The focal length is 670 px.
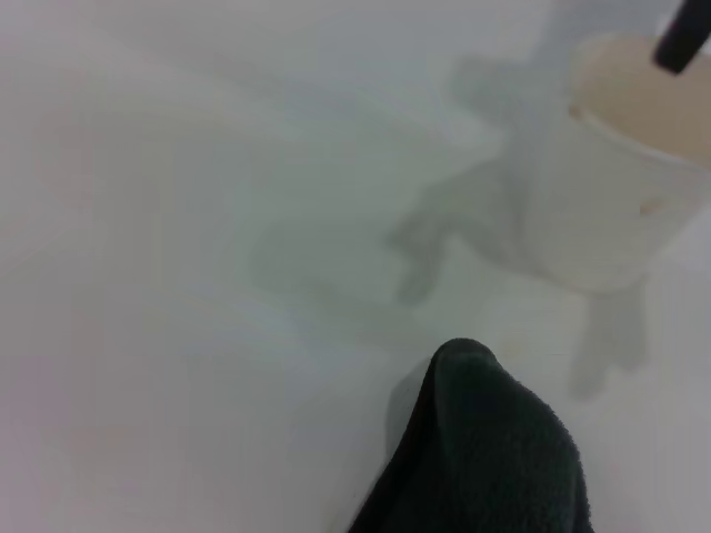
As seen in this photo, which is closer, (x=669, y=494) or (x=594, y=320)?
(x=669, y=494)

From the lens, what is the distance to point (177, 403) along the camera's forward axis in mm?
220

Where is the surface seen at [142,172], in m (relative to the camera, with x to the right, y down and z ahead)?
(-0.084, -0.040, 0.279)

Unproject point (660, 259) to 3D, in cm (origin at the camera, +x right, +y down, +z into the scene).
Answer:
(13.3, -0.4, 29.2)

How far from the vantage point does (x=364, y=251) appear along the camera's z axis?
271mm

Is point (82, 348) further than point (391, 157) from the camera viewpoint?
No

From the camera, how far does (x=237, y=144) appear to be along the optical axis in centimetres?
29.7

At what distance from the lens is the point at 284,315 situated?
24.7 cm

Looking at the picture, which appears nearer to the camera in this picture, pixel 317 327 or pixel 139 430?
pixel 139 430

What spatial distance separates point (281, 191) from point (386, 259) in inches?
2.12

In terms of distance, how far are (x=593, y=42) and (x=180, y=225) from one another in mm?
164

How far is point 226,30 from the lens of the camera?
346 mm

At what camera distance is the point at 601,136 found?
21.1 centimetres

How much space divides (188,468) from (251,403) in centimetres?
2.8

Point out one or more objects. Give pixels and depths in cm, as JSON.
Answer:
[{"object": "white paper cup", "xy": [610, 190], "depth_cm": 22.3}]

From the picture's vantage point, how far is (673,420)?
24.4cm

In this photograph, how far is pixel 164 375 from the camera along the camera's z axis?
0.226m

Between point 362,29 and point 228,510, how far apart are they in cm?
26.2
